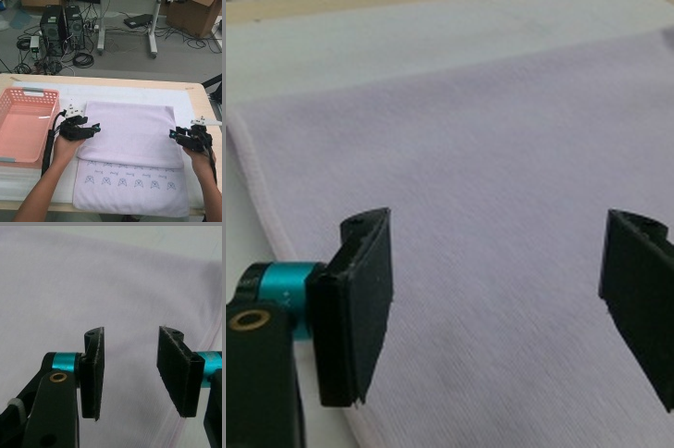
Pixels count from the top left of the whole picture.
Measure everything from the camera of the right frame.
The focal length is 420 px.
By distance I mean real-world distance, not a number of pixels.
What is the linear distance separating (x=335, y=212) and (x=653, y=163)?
0.596 feet

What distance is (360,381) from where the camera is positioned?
0.07 meters

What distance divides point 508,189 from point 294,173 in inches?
4.01

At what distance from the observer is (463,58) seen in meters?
0.28

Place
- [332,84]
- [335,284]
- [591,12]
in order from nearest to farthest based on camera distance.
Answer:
[335,284], [332,84], [591,12]

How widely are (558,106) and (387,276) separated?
21.0 cm

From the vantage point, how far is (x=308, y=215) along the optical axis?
0.18m

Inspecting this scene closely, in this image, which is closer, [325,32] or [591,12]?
[325,32]

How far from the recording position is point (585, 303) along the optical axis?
174 mm

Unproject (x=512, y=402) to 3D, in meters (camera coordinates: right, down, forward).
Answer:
(0.021, 0.061, 0.144)

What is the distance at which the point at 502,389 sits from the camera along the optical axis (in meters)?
0.15

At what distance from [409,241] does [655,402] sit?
112mm

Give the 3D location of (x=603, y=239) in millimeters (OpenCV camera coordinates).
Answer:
(73, 7, 199)

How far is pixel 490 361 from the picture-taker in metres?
0.15

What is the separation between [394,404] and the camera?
0.14 metres

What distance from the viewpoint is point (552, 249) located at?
0.19 m

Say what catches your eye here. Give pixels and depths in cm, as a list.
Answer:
- towel (512,134): 24.0 cm

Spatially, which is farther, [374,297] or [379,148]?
[379,148]
